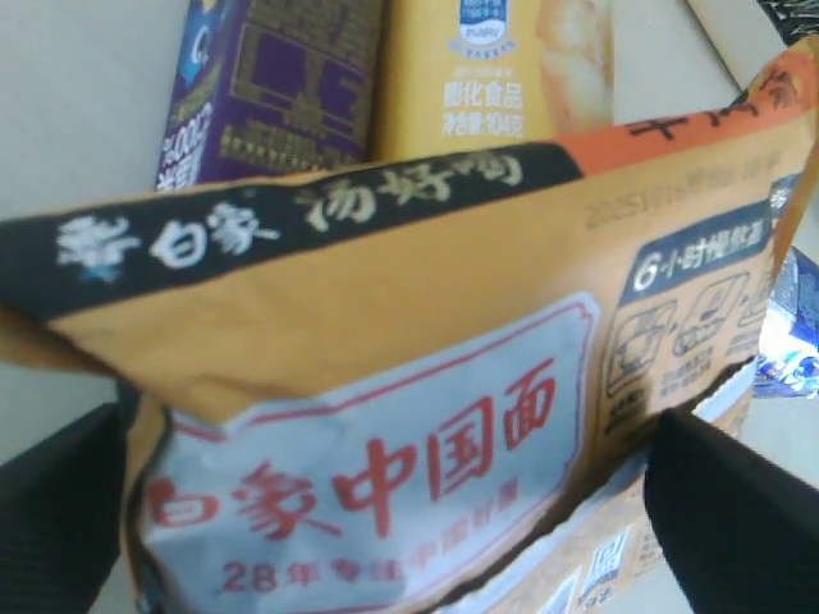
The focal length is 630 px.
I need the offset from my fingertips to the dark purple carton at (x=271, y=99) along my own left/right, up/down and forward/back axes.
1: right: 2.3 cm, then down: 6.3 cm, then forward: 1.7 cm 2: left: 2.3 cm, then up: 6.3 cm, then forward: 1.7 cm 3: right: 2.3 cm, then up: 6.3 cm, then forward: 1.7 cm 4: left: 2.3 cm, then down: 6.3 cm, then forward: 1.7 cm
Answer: 2: left: 2.3 cm, then up: 6.3 cm, then forward: 1.7 cm
